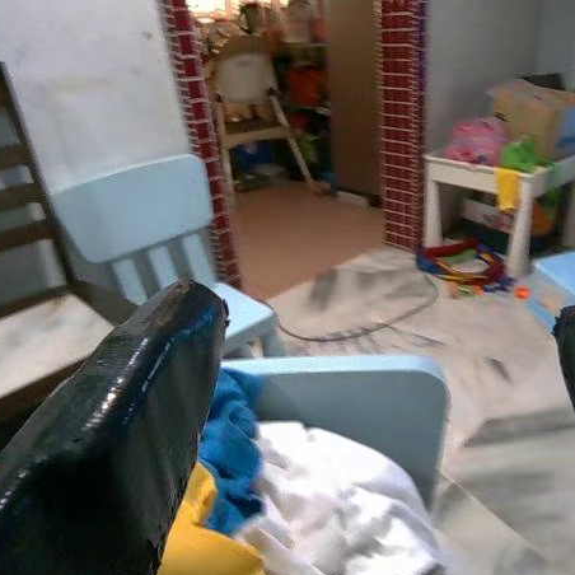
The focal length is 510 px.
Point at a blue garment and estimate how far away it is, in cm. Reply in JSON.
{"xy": [228, 450], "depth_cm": 36.2}
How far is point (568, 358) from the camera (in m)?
0.10
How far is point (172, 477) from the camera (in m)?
0.08
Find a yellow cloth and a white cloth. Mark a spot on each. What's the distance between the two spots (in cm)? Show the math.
Yellow cloth: pixel (202, 560), depth ~ 24.4 cm
White cloth: pixel (341, 528), depth ~ 33.8 cm
Offset in the image plane ~ 7.0 cm
Depth offset = 33.8 - 24.4 = 9.4 cm
Straight-line distance = sqrt(offset in the image plane**2 + depth offset**2) = sqrt(7.0**2 + 9.4**2) = 11.7 cm
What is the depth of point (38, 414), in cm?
6.2
